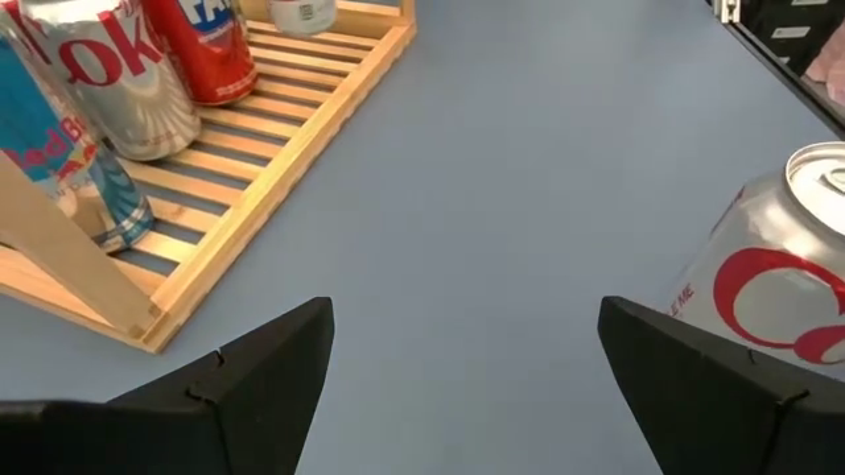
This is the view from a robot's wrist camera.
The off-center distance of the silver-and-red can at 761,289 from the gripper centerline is 4.2 inches to the right.
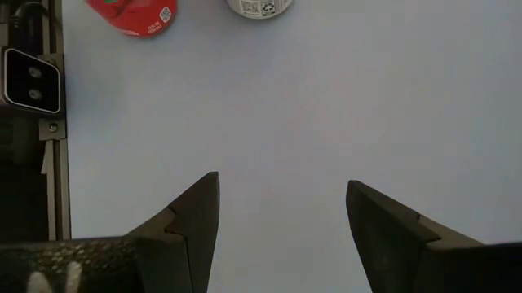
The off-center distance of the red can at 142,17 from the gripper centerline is 4.3 inches to the left.
